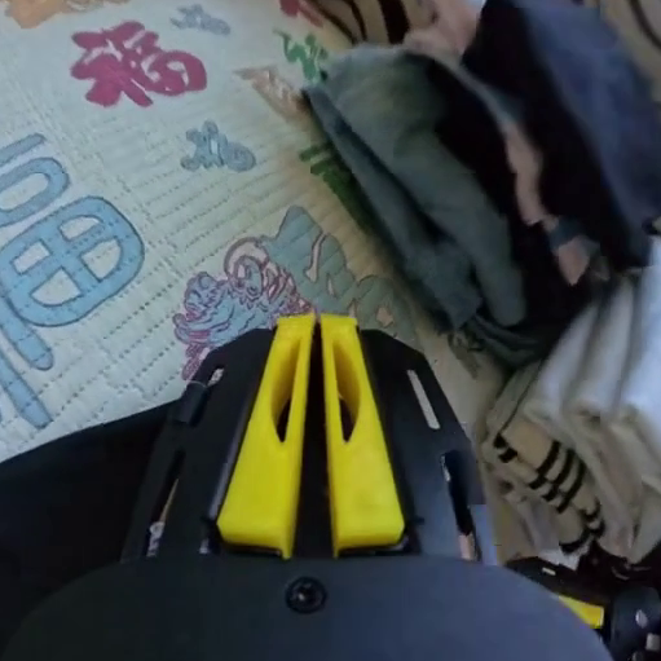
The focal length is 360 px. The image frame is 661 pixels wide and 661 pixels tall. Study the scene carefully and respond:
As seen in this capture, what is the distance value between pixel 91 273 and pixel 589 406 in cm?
34.2

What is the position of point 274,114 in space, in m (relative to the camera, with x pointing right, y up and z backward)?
(-0.054, 0.214, -0.319)

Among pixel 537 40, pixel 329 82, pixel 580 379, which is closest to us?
pixel 537 40

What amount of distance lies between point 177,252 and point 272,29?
37.0cm

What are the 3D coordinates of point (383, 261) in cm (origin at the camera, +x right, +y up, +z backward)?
(5.0, 6.3, -33.2)

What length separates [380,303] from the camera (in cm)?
31.4

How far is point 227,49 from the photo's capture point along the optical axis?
315mm

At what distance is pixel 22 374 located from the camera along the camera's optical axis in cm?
15.6

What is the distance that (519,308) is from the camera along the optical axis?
0.341 meters

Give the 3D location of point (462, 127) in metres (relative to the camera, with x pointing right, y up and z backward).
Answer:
(0.123, 0.184, -0.289)

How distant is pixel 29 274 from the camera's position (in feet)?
0.557

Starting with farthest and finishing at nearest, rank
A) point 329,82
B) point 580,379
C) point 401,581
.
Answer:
point 329,82, point 580,379, point 401,581

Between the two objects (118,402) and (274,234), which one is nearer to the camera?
(118,402)

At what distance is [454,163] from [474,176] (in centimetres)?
2.2

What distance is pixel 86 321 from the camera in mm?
184

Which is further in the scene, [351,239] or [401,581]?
[351,239]

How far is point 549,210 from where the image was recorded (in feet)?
0.855

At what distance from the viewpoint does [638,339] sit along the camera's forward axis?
210mm

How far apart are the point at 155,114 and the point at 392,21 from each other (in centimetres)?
39.8

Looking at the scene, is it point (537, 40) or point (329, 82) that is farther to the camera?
point (329, 82)

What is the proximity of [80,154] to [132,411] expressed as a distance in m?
0.186

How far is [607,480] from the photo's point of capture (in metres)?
0.230

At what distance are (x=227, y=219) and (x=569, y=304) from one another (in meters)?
0.327
